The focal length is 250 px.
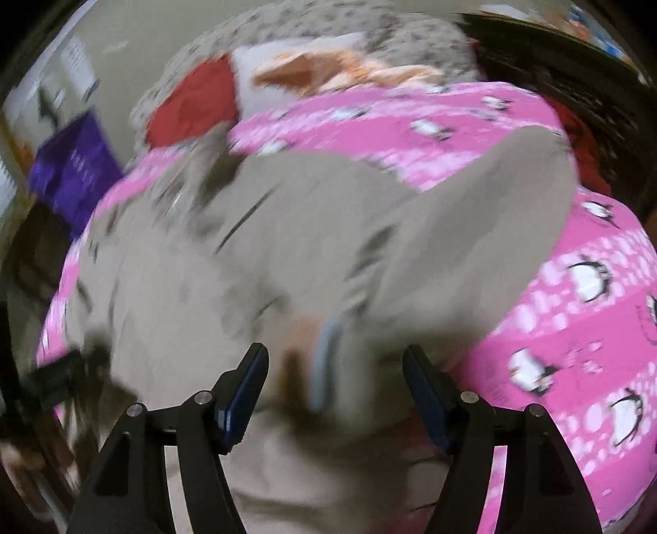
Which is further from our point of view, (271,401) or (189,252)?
(189,252)

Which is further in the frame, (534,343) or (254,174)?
(254,174)

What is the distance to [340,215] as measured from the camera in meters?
0.180

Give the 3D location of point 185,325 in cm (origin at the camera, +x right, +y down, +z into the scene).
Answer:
(-13.3, 4.0, 19.8)

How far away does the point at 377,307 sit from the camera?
0.152 m

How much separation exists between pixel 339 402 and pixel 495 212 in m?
0.196

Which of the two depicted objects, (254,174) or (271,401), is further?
(254,174)

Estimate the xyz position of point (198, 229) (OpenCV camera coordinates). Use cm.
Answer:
(-13.0, -5.0, 21.8)

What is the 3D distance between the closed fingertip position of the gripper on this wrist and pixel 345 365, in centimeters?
2.4

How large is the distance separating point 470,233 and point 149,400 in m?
0.312

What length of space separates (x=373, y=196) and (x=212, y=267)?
15.2 cm

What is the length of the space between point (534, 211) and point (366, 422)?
23.6 centimetres

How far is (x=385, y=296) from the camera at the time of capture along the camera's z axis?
0.155 m

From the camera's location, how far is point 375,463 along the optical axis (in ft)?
0.424

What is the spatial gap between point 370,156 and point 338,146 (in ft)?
0.135

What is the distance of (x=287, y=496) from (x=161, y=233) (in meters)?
0.268

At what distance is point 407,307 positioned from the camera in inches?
6.01

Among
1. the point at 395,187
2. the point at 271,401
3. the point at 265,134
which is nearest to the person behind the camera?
the point at 271,401

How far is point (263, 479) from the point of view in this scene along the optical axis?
0.422 ft

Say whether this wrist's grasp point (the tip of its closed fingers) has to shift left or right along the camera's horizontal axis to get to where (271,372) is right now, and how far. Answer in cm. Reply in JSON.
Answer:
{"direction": "left", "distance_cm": 4.5}

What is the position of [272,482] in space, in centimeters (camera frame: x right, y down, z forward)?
(-4.1, 13.6, 12.7)

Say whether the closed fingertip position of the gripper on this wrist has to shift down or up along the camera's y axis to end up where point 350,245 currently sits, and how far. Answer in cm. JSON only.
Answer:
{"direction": "up", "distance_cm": 6.0}

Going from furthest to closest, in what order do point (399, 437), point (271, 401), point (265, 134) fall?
point (265, 134) → point (271, 401) → point (399, 437)

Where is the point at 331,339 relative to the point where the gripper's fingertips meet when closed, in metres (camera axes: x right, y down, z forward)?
(-0.002, 0.000, 0.028)

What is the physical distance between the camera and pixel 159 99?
0.609 m

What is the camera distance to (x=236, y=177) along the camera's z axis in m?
0.224

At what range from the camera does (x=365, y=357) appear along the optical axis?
0.145m
